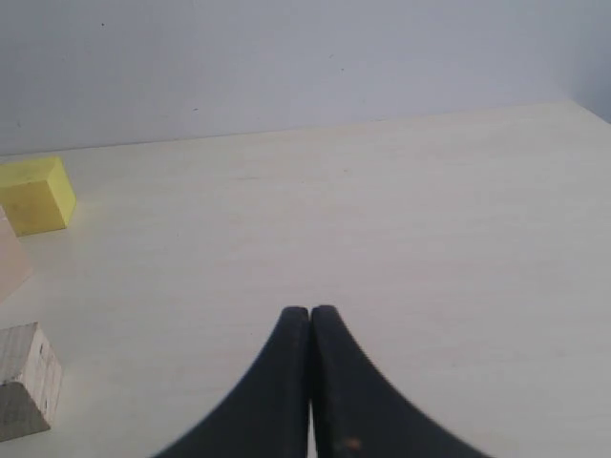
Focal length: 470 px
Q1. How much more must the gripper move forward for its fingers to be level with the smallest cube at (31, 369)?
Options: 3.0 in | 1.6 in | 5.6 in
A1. 5.6 in

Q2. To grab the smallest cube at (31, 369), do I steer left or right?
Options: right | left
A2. left

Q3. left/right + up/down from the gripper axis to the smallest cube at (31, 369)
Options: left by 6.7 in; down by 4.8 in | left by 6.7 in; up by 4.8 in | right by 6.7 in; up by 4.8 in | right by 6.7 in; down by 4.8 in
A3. left by 6.7 in; down by 4.8 in

